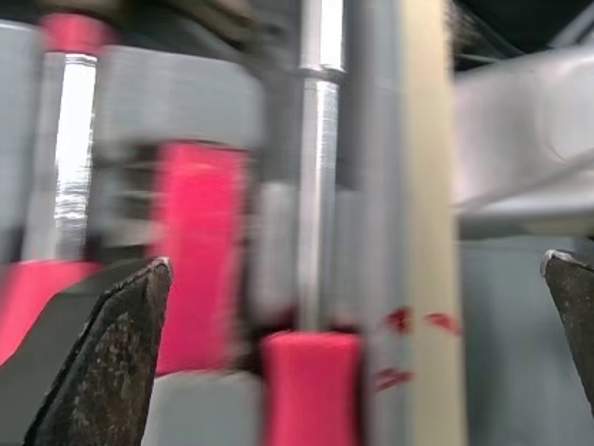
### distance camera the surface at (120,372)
approximately 7.9 cm

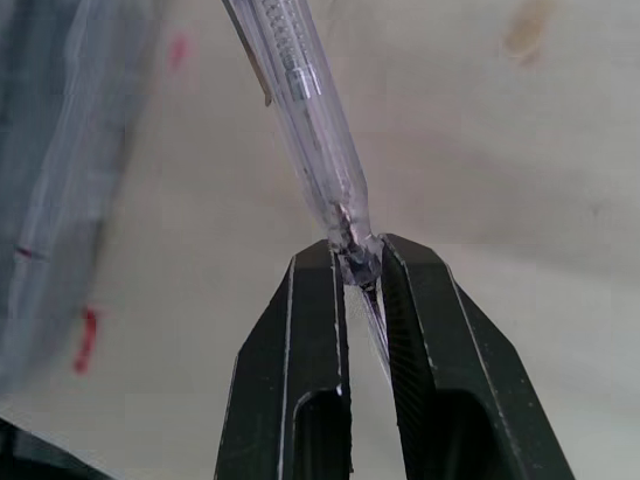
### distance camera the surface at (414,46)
approximately 10.3 cm

